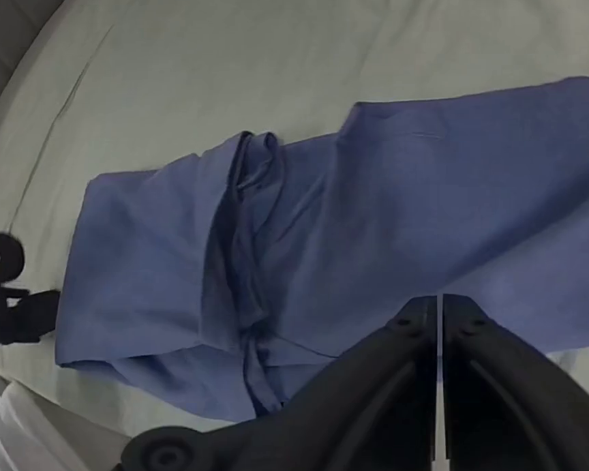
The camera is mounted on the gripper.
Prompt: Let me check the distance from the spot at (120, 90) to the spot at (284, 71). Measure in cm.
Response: About 25.0 cm, straight-line.

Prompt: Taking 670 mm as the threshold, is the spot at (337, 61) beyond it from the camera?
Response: No.

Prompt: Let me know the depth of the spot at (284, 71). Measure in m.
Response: The spot at (284, 71) sits about 0.318 m away.

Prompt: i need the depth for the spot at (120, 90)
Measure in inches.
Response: About 17.5 in from the camera.

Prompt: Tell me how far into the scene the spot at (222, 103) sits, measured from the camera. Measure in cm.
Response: Roughly 33.9 cm from the viewpoint.

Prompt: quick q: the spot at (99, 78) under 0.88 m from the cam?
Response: Yes.

